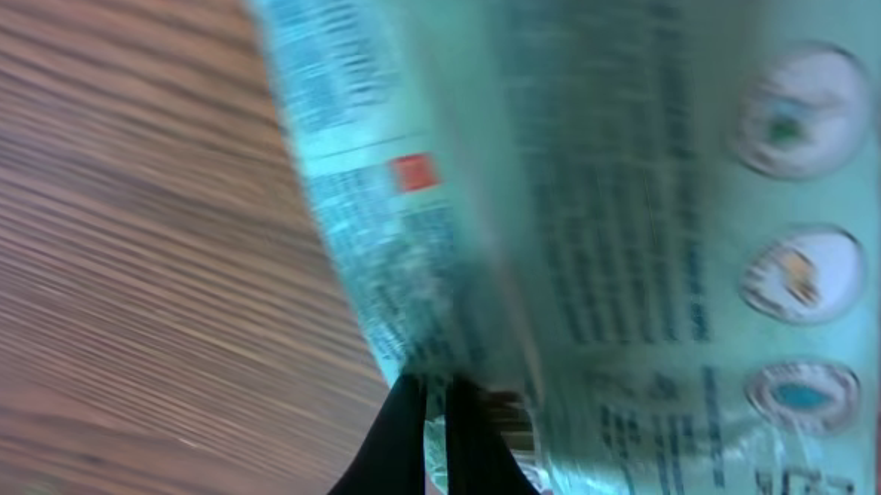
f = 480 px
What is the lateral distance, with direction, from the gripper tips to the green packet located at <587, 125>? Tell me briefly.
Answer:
Estimate: 0.8 in right.
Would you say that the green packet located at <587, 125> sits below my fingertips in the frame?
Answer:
No.
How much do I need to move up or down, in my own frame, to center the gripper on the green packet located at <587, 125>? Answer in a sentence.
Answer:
Nudge it 2.1 in up.
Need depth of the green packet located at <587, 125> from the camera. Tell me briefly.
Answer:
2.9 in or so.
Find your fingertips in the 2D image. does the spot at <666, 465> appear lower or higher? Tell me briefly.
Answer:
In the 2D image, the spot at <666, 465> appears lower than the fingertips.
